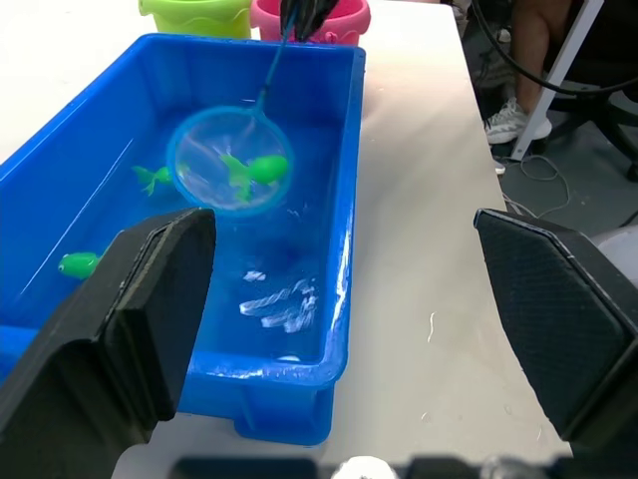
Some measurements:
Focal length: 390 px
**What's the camera depth reading for the spot at (588, 341)? Reply in plain English.**
Around 6.1 cm.

**Depth of the spot at (378, 403) from the viewer? Reply in plain English.**
Roughly 19.2 cm.

**Using depth, how far is the spot at (568, 281) from the spot at (588, 341)? Reply in plain English.**
1.0 cm

**How far from the camera would you say the spot at (466, 111) is? Reply in plain English.**
41.0 cm.

**Please tell me the depth of the spot at (570, 305) as seen from the camera. Reply in plain English.**
Its depth is about 6.5 cm.

**Tell which is farther away: the spot at (557, 70) or the spot at (582, 318). Reply in plain English.**
The spot at (557, 70), by depth.

**What is the depth value of the spot at (568, 281)? Reply in plain English.**
About 6.5 cm.

